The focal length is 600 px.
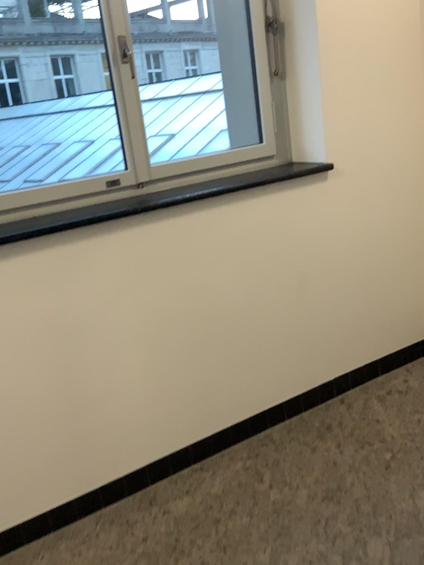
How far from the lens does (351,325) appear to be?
2.86 m

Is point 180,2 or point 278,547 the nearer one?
point 278,547

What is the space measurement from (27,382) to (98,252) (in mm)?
501

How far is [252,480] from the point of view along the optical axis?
2344 mm

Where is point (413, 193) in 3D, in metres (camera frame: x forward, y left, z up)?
(2.92, -0.99, 0.44)

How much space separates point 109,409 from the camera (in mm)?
2257

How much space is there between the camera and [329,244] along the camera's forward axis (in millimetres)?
2681

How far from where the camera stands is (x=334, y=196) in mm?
2646

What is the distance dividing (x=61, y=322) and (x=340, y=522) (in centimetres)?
117

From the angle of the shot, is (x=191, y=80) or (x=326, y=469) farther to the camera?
(x=191, y=80)

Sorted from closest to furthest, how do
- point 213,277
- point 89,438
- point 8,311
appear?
point 8,311, point 89,438, point 213,277

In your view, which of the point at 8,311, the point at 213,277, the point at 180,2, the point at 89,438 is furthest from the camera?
the point at 180,2

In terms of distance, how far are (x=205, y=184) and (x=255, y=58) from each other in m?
0.60

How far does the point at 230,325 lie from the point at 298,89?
3.45 feet

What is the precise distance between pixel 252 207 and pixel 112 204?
0.58 metres

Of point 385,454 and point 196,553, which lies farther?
point 385,454

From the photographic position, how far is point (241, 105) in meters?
2.65

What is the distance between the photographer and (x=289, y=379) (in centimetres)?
271

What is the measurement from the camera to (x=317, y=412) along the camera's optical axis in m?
2.74

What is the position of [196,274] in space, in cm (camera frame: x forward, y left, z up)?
(234, 6, 3)

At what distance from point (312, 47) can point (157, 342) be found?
4.49ft

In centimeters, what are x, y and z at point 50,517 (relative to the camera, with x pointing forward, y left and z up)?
(220, 58, -84)

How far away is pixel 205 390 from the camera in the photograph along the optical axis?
2477 millimetres
